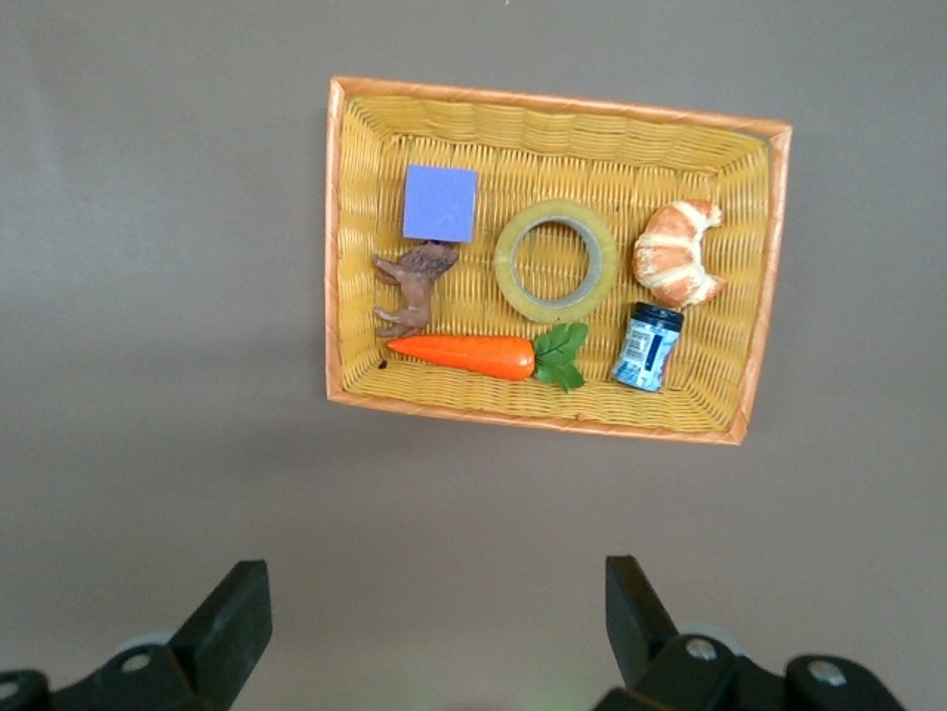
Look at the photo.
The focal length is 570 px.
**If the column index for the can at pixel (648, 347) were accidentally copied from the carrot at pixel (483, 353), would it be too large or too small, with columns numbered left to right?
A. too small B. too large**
A.

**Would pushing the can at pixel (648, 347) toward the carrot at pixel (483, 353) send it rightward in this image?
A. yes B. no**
B.

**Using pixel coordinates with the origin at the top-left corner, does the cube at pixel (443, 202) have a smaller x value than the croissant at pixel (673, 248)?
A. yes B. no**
A.

